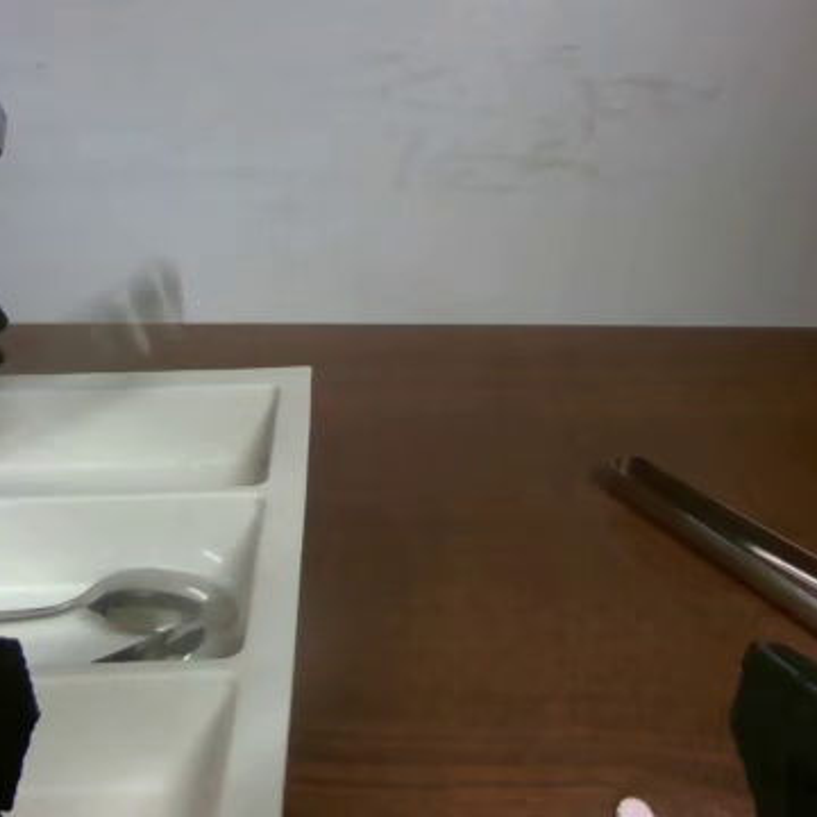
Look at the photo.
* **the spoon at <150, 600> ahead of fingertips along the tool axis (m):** 0.191
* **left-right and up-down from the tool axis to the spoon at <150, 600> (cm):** 10.2 left, 14.5 down
